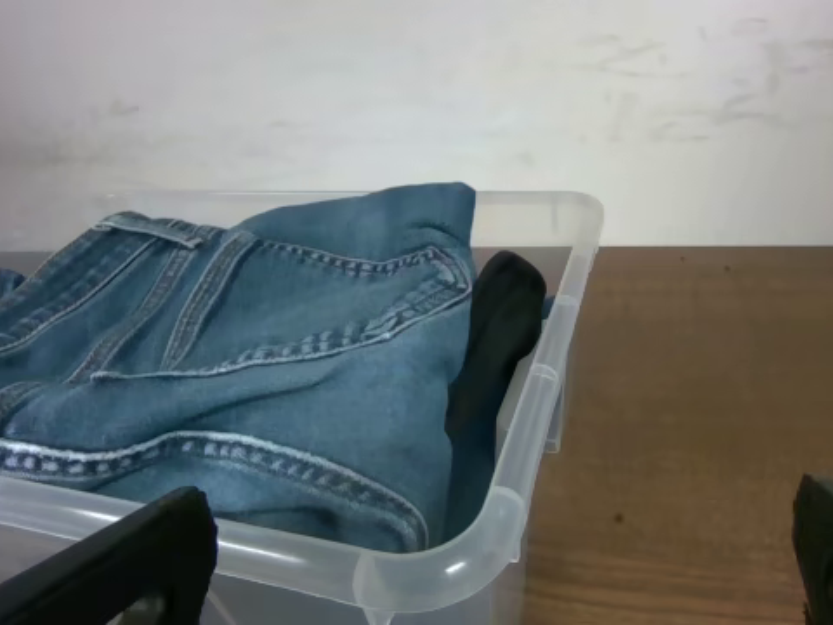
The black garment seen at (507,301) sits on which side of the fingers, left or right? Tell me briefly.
right

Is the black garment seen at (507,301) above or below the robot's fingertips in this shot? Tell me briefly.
In the shot, the black garment seen at (507,301) is above the robot's fingertips.

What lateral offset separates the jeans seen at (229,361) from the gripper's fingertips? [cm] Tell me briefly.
10.3 cm to the left, more or less.

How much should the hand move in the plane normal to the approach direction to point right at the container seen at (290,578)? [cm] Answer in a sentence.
Aligning the claw with the container seen at (290,578) in gripper coordinates takes 4.5 cm to the left and 4.3 cm down.

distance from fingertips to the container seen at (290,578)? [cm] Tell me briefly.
Close to 6.6 cm.

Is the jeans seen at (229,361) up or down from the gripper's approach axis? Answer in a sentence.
In the tool frame, pointing straight at the jeans seen at (229,361) requires the gripper to move down.

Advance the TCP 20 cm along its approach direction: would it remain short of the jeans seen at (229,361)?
No

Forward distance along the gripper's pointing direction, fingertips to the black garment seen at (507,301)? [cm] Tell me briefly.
18.1 cm along the approach axis.

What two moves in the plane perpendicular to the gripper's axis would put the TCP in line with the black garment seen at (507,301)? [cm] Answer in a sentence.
Move 1.2 cm to the right and 3.9 cm down.

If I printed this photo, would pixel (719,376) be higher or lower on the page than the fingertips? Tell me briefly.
Pixel (719,376) is higher in the photo.

